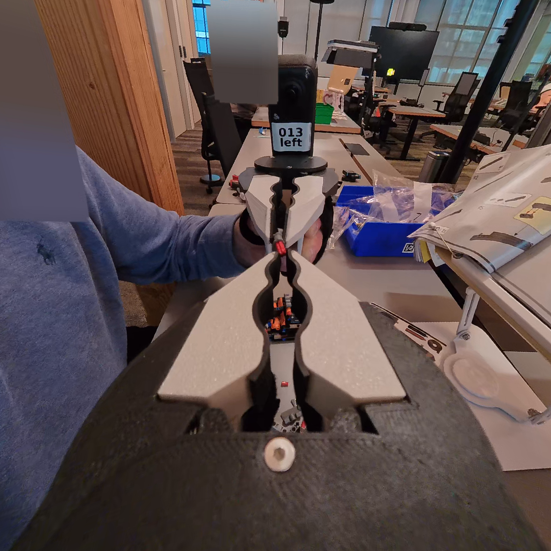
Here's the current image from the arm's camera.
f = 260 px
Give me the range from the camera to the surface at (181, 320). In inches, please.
~3.4 inches
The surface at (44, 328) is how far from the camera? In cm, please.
~29.3 centimeters
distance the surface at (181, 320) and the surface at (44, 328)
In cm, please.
~30.9 centimeters
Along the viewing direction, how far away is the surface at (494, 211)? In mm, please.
~323 millimeters
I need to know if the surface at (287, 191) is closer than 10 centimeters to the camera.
no
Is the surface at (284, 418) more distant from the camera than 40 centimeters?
no
